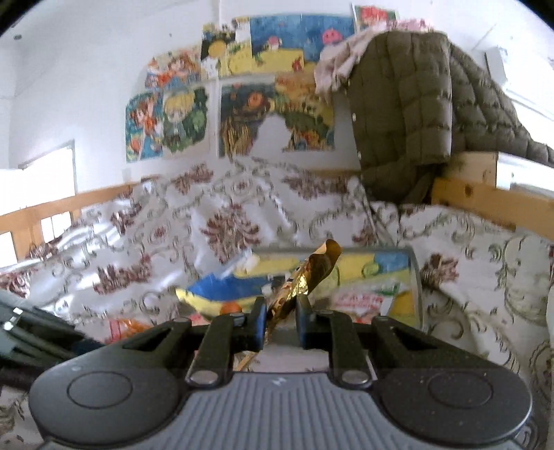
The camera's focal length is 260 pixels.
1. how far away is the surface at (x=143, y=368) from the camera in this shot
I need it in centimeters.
Close to 5cm.
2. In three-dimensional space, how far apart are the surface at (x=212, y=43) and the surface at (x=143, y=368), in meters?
My estimate is 1.42m.
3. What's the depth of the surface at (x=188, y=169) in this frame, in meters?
About 0.89m from the camera.
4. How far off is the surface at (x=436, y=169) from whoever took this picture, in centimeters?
About 57cm.
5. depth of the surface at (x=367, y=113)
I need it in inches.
Maybe 29in.
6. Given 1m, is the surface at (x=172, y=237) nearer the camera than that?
Yes
